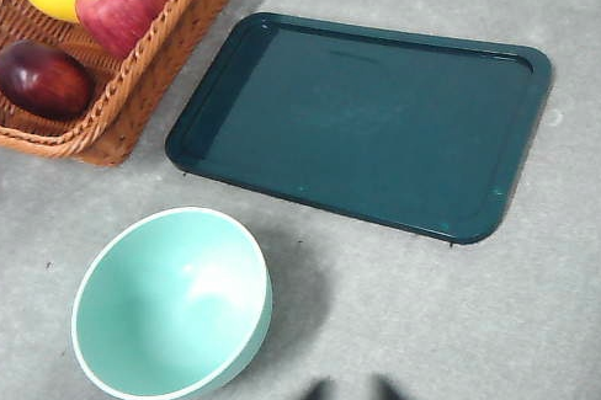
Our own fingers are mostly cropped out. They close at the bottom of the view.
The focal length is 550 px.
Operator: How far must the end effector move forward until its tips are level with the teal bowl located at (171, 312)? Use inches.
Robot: Roughly 9.5in.
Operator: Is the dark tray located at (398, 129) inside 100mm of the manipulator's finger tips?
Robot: No.
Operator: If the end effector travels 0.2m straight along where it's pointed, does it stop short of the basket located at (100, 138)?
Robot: Yes.
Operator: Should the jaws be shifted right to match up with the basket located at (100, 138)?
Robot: No.
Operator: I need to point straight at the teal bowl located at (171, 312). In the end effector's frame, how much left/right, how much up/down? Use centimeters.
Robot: 12.3cm left, 10.0cm down.
